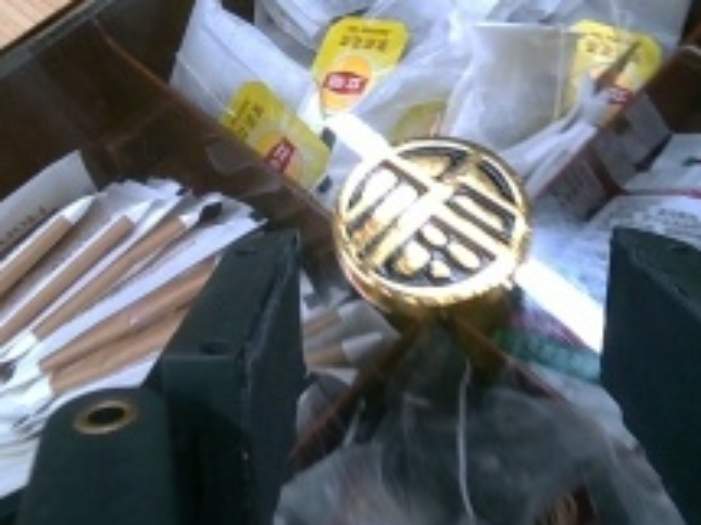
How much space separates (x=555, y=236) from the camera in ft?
0.57

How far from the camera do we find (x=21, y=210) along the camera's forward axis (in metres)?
0.18

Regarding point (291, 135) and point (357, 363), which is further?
point (291, 135)

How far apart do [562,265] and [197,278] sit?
88mm

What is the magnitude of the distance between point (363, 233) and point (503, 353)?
55mm

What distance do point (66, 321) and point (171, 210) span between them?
1.45 inches

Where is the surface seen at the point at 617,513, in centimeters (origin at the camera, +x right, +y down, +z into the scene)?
(4.4, 4.1, 11.6)

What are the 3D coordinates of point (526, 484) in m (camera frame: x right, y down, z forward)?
(0.030, 0.038, 0.120)

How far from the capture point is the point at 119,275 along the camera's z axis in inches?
6.97

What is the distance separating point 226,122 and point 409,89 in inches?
2.08

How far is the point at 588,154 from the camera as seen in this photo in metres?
0.16

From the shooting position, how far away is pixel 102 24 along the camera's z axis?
192 millimetres

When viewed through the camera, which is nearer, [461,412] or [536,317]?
[461,412]

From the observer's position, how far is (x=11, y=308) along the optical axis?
0.18 meters

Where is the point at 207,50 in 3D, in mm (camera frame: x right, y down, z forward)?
(-39, -59, 197)

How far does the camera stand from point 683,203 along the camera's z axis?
0.550ft

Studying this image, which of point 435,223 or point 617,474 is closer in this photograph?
point 435,223

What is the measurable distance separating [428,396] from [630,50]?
4.04 inches

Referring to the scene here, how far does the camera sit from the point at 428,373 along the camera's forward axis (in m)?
0.14

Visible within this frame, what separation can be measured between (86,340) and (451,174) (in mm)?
102

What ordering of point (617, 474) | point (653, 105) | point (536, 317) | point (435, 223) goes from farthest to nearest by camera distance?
point (653, 105) → point (536, 317) → point (617, 474) → point (435, 223)

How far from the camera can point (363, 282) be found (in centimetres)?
9.2

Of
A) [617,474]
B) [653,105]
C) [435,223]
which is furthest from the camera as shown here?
[653,105]
